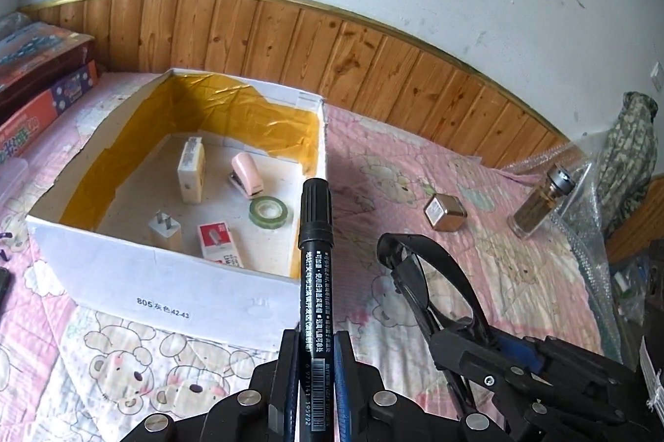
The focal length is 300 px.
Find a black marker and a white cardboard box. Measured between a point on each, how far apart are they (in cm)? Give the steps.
Black marker: pixel (316, 235), depth ≈ 12.9 cm
White cardboard box: pixel (190, 295), depth ≈ 20.2 cm
Gap across the image ≈ 9.5 cm
Depth gap = 20.2 − 12.9 = 7.3 cm
Straight-line distance = √(gap across the image² + depth gap²) = √(9.5² + 7.3²) = 12.0 cm
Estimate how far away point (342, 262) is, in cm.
36.3
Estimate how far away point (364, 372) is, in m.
0.094
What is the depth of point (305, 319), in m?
0.117
